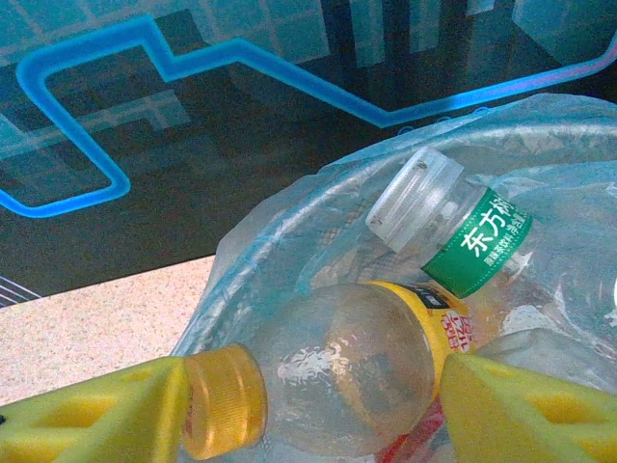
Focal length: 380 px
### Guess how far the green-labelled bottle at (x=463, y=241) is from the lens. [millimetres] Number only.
131

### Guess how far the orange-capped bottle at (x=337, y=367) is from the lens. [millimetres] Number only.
113

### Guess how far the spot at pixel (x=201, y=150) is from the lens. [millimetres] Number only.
357

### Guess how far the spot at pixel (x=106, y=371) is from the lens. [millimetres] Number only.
447

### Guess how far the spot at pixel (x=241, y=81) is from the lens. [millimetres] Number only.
304

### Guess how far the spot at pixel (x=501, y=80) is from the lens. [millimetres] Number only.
339

